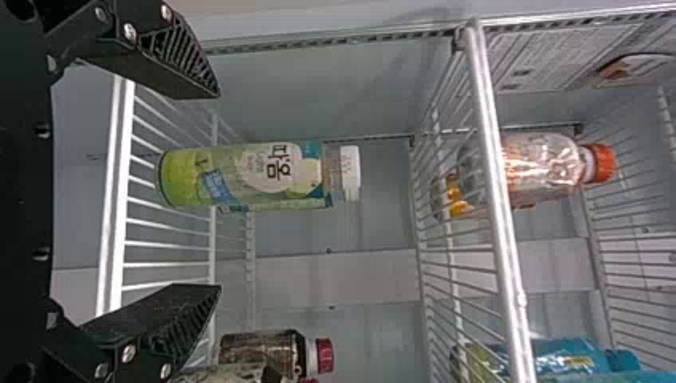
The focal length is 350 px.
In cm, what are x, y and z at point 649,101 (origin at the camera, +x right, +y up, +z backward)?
(39.6, 11.5, -44.4)

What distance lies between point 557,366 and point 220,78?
479 mm

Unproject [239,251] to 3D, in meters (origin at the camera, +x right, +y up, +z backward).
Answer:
(-0.158, -0.094, -0.529)

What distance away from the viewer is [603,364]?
37.9cm

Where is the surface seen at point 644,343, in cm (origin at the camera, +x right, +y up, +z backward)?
(43.8, -22.4, -50.0)

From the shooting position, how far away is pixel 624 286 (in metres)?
0.513

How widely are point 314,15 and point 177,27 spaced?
6.87 inches

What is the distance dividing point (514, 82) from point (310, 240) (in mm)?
390

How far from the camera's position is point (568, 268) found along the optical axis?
1.819 feet

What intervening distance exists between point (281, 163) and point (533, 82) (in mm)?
337

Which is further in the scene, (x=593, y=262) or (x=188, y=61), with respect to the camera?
(x=593, y=262)

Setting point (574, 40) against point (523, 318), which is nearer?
point (523, 318)

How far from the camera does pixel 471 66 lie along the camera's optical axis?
269 millimetres

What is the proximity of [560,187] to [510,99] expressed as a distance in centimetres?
21.8

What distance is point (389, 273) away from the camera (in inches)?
22.38

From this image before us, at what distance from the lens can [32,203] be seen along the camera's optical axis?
0.260 ft

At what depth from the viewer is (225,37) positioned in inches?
12.24

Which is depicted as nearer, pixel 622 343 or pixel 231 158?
pixel 231 158

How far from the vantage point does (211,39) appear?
31.0cm

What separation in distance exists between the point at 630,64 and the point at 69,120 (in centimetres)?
68.7

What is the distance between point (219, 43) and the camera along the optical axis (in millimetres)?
314

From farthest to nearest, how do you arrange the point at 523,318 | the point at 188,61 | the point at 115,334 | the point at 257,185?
the point at 257,185, the point at 523,318, the point at 188,61, the point at 115,334

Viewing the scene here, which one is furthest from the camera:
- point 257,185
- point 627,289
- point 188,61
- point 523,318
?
point 627,289
